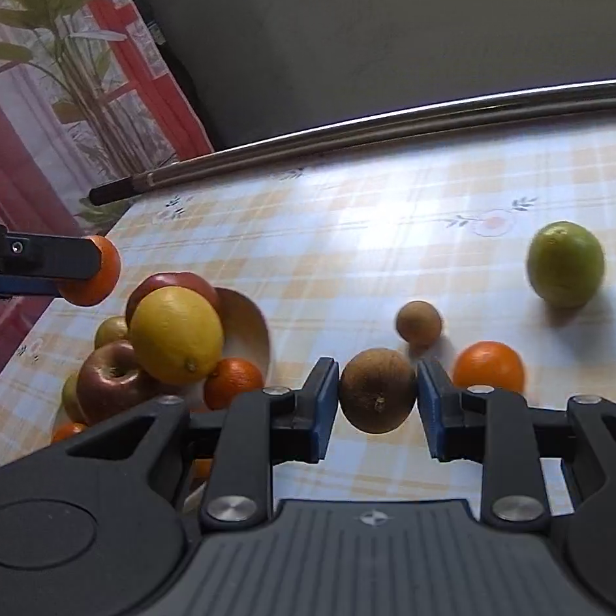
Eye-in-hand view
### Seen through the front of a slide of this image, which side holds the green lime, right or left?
right

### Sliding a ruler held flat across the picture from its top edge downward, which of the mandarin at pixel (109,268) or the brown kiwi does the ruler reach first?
the mandarin

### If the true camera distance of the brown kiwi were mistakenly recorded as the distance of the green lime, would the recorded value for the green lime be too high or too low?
too low

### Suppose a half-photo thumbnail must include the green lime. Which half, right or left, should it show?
right

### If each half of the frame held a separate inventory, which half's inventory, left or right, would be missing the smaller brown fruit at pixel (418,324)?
left

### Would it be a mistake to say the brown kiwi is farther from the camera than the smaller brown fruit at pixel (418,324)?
yes

